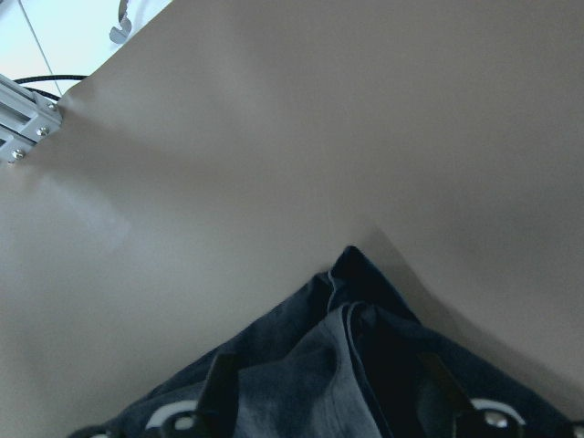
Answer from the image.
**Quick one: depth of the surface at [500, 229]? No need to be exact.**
23 cm.

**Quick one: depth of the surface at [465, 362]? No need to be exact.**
17 cm.

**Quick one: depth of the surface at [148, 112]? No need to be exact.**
38 cm.

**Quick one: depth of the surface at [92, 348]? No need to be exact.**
32 cm.

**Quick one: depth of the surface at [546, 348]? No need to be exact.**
20 cm.

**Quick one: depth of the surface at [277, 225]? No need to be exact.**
29 cm.

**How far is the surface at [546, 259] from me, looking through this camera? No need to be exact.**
22 cm.

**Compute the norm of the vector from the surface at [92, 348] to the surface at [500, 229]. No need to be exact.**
29 cm.

